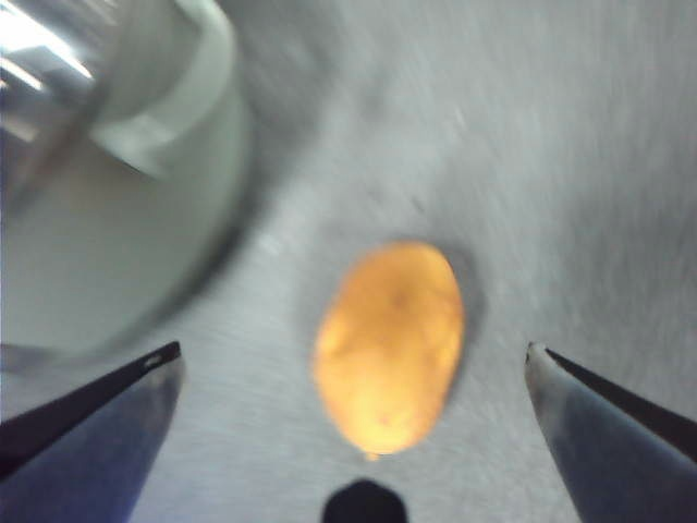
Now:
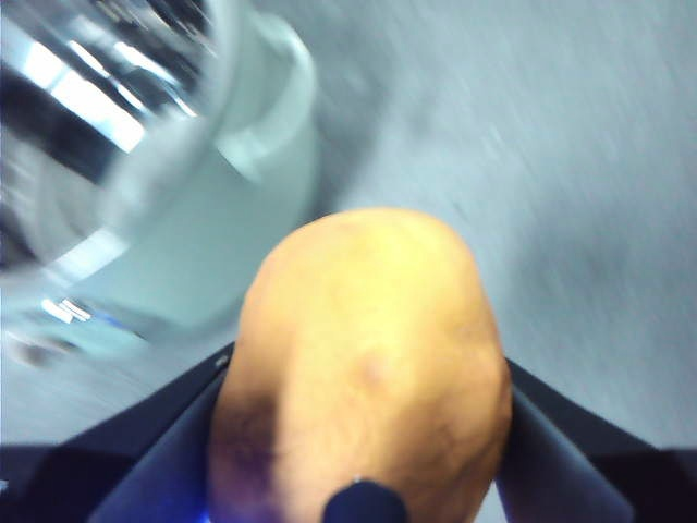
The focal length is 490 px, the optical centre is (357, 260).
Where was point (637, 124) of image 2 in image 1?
[618, 104]
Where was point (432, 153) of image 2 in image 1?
[386, 137]
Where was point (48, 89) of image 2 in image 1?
out of view
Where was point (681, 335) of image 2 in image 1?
[671, 348]
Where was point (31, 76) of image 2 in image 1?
out of view
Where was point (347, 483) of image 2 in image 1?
out of view
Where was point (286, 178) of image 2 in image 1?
[206, 167]
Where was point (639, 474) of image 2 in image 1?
on the gripper
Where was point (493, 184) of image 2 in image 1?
[456, 174]
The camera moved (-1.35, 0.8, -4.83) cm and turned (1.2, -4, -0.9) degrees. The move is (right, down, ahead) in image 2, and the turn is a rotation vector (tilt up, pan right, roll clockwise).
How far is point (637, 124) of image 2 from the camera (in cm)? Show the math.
In image 1: (618, 104)
Lens distortion: small
Without the rotation = (618, 104) rotated by (-1.2, 4, 0.9) degrees = (664, 114)
Disparity in x = 664 - 637 = 27 px
Pixels from centre = 664 - 357 = 307 px
Depth = (focal length * move right - pixels from centre * move ahead) / disparity = (490 * (-1.35) - 307 * (-4.83)) / 27 = (-661.5 - (-1482.81)) / 27 = 821.31 / 27 = 30.4 cm
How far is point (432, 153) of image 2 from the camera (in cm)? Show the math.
In image 1: (386, 137)
Lens distortion: small
Without the rotation = (386, 137) rotated by (-1.2, 4, 0.9) degrees = (422, 148)
Disparity in x = 422 - 432 = -10 px
Pixels from centre = 422 - 357 = 65 px
Depth = (focal length * move right - pixels from centre * move ahead) / disparity = (490 * (-1.35) - 65 * (-4.83)) / (-10) = (-661.5 - (-313.95)) / (-10) = -347.55 / (-10) = 34.8 cm
